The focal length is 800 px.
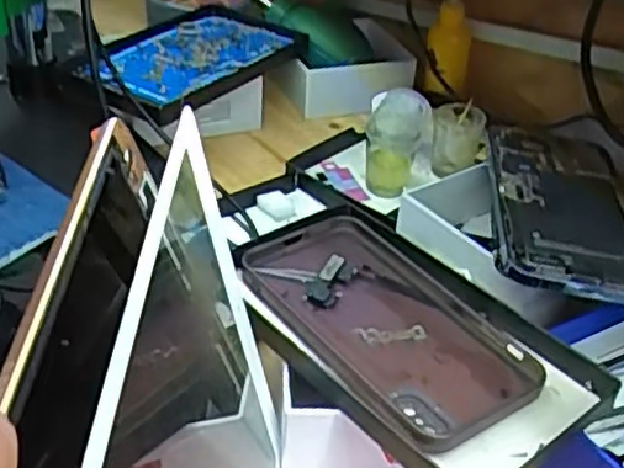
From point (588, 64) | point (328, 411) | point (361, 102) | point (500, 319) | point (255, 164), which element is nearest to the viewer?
point (328, 411)

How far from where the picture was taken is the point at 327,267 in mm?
392

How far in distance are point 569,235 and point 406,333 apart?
4.55 inches

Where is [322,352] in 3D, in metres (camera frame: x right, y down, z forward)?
(0.005, 0.053, 0.353)

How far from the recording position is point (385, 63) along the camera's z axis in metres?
0.61

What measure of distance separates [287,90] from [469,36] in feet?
0.48

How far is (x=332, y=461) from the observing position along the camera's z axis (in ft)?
1.16

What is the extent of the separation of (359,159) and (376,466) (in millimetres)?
292

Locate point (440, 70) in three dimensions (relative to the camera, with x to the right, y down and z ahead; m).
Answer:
(0.101, -0.128, 0.622)

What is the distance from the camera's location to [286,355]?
354mm

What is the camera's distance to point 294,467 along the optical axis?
352mm

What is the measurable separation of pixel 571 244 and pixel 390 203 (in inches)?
6.07

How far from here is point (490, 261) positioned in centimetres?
42.1

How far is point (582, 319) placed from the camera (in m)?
0.40

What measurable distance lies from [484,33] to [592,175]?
19.9 cm

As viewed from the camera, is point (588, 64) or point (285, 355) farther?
point (588, 64)

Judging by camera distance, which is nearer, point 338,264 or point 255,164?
point 338,264

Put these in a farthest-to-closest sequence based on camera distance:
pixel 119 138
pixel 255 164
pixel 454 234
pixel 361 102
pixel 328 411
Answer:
pixel 361 102
pixel 255 164
pixel 454 234
pixel 328 411
pixel 119 138

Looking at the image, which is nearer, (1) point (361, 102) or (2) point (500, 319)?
(2) point (500, 319)

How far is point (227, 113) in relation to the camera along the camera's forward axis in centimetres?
58.7

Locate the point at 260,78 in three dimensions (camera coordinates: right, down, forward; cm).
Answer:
(-3.7, -11.4, 58.6)

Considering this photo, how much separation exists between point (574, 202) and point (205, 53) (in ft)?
0.94

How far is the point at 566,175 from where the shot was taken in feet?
1.51
